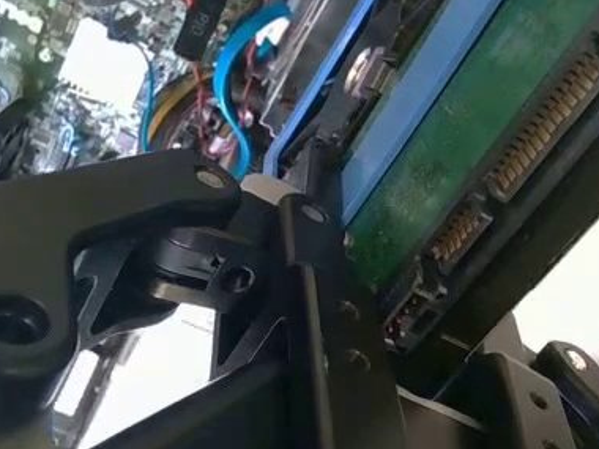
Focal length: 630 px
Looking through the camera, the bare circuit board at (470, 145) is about 0.105m away.
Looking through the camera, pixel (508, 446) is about 0.085m away.
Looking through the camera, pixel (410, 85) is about 0.132m away.
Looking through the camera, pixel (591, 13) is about 0.087m away.
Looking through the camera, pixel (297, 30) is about 0.284m away.
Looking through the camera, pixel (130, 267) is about 0.103m away.
